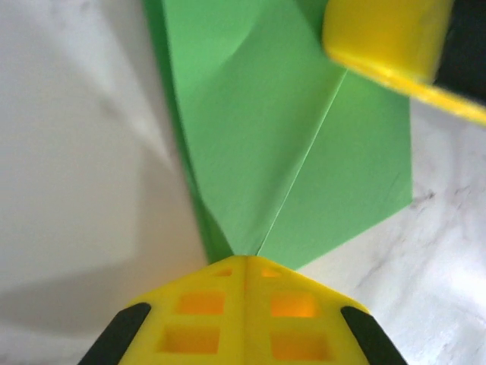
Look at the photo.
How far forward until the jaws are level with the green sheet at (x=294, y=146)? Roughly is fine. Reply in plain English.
Estimated 2 cm.
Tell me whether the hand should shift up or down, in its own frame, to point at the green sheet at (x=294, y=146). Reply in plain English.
Shift up.
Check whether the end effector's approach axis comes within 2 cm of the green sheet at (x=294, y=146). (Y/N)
N
